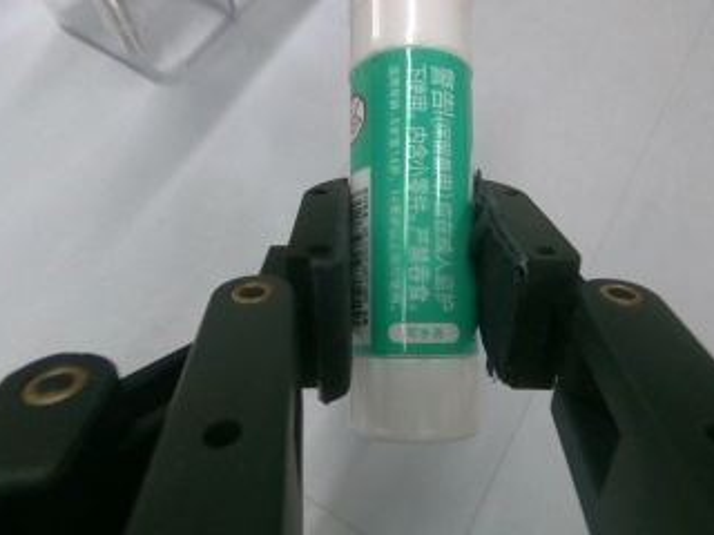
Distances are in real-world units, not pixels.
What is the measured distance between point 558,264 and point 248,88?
0.150m

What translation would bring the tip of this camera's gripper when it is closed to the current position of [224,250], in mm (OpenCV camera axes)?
(-53, -1, 57)

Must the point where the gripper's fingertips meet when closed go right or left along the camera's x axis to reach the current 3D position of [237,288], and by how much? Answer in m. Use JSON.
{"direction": "left", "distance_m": 0.029}

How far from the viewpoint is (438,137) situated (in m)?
0.096

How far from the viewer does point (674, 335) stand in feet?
0.222

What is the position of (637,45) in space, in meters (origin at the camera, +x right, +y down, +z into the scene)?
(0.119, -0.094, 0.199)

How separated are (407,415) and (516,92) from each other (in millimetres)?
147

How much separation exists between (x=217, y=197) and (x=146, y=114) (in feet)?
0.151

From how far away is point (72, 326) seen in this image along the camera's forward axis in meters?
0.155

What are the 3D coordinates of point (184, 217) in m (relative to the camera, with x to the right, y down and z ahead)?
(-0.059, -0.017, 0.169)

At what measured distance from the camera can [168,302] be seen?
0.519 ft

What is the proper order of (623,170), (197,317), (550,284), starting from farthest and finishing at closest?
(623,170) → (197,317) → (550,284)

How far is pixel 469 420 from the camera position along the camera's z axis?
9.8 centimetres

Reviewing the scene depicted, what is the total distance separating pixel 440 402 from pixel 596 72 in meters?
0.167

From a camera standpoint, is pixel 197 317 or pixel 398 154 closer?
pixel 398 154

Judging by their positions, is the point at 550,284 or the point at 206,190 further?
the point at 206,190

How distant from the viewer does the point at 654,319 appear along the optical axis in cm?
7.1

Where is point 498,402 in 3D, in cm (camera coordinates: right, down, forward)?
(4.4, 4.2, 14.7)

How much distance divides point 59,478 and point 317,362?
0.042 meters

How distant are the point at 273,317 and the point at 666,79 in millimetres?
203

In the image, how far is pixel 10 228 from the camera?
167 millimetres

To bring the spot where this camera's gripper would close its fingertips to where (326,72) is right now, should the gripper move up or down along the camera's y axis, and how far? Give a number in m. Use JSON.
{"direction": "up", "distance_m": 0.072}

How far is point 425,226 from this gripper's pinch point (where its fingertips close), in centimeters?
1.4

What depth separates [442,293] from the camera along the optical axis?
0.313 feet

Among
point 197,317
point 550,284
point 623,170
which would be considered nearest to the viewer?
point 550,284

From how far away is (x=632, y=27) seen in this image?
0.664 feet

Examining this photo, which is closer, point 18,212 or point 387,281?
point 387,281
